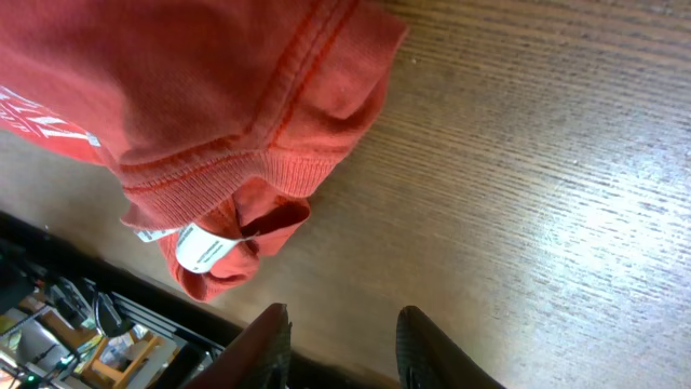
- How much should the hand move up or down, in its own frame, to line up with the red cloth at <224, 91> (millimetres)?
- up 55 mm
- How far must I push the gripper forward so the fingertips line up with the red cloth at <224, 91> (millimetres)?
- 38 mm
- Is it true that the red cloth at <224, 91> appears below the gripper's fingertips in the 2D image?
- no
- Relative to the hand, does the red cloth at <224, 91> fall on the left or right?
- left
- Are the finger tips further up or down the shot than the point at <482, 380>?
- up
